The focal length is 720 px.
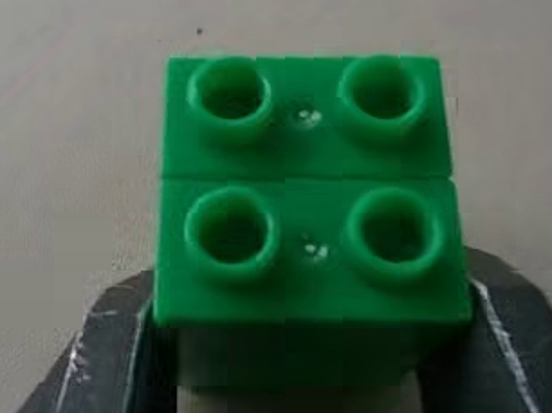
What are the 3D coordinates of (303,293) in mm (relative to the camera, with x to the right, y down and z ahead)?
(3, 9, 75)

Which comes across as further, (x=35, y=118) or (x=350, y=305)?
(x=35, y=118)

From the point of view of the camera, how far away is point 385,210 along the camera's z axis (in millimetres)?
79

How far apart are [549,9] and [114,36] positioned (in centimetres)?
8.0

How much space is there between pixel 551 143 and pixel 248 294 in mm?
68

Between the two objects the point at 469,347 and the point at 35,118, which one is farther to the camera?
the point at 35,118

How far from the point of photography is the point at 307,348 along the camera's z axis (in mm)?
82

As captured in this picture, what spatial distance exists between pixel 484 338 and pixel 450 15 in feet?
0.256

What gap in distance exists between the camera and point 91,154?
117 millimetres

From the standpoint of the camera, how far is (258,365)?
3.46 inches

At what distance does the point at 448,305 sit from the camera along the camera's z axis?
0.076 metres

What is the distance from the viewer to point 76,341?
74 mm

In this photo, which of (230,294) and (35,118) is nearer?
(230,294)

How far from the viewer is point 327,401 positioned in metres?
0.093

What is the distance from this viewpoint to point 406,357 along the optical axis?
88 millimetres

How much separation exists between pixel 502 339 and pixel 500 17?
0.266 feet

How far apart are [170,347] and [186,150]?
23 mm

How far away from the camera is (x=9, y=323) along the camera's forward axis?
102 millimetres

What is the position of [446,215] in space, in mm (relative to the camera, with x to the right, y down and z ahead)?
(19, 1, 81)

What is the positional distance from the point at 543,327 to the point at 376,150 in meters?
0.027

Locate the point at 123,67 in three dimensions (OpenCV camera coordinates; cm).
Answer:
(-2.7, -2.5, 12.7)
